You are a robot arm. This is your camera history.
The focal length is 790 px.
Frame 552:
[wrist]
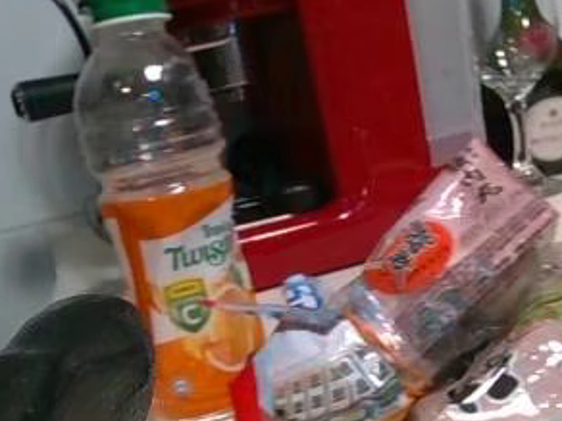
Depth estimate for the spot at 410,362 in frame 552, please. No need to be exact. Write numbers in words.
Twenty-five centimetres

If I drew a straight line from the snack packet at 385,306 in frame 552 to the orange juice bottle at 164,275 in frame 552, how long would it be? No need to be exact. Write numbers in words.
Ten centimetres

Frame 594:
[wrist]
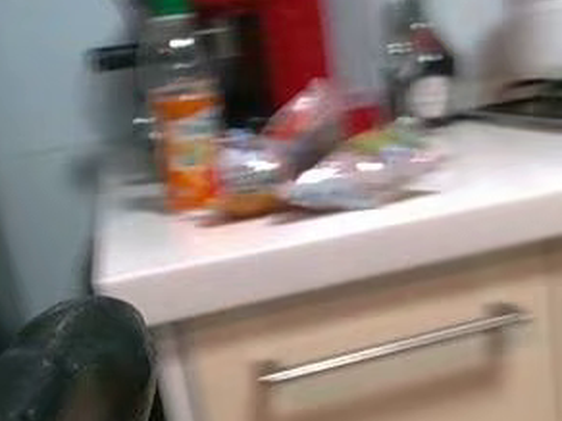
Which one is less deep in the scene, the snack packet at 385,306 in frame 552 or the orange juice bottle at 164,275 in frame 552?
The snack packet

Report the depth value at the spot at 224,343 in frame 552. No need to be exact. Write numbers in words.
Thirty-two centimetres

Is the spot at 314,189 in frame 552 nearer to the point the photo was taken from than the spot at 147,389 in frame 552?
No

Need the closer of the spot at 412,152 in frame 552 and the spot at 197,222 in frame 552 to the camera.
The spot at 197,222 in frame 552

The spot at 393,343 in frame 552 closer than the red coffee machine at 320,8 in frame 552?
Yes

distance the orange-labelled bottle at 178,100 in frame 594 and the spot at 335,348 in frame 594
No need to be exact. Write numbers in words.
Twenty-five centimetres

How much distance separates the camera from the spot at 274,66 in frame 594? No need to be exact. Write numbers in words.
Eighty-five centimetres

